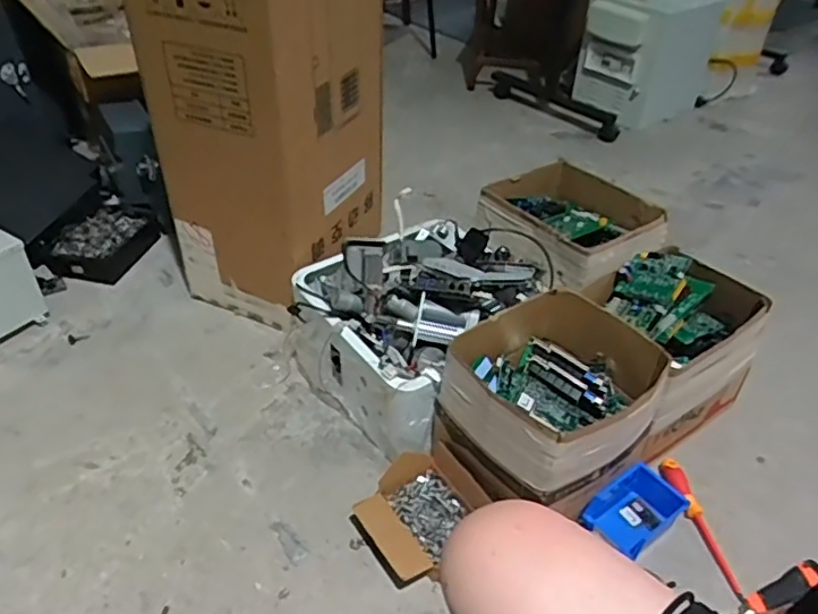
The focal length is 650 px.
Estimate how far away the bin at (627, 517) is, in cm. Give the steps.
Endpoints: (662, 477), (604, 539)
True span ≈ 13.8 cm
Span in pixels = √((662 − 604)² + (539 − 477)²) = 85 px
Distance = focal length × true span ÷ span in pixels = 650 × 13.8 ÷ 85 = 105.5 cm
